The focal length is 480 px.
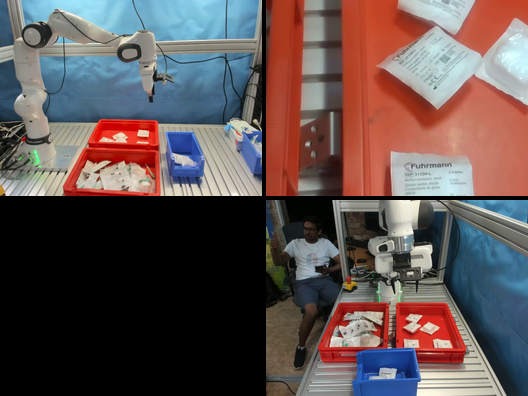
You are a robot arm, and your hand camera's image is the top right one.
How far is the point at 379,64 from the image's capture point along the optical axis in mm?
476

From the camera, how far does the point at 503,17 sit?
0.53 m

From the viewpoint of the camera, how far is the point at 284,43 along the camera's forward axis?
1.350 feet

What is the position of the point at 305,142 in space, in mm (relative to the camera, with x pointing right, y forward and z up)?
(-81, 431, -40)

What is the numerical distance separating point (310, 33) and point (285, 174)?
0.615 feet

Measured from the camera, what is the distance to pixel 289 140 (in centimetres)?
38.7

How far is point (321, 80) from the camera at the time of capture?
48.3 centimetres

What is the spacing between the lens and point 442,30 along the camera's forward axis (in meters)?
0.48

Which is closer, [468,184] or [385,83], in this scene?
[468,184]

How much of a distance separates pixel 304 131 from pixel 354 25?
106 mm

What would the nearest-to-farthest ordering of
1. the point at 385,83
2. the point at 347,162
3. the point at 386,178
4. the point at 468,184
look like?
the point at 347,162 → the point at 468,184 → the point at 386,178 → the point at 385,83

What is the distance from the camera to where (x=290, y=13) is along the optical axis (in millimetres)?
429

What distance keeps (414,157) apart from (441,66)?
9.4 cm

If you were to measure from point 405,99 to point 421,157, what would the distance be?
2.87 inches

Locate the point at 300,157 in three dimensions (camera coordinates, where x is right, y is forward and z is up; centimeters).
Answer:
(-8.4, 43.0, -5.3)

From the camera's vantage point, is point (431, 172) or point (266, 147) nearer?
point (266, 147)

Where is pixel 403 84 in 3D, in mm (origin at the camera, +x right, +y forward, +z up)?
(7, 481, 14)

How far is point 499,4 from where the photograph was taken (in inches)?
21.08

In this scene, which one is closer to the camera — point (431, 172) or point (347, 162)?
point (347, 162)

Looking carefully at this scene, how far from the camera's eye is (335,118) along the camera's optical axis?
1.375 ft

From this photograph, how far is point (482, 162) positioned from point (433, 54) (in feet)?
0.37

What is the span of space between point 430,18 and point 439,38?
26 mm

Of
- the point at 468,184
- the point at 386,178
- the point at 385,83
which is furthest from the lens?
the point at 385,83
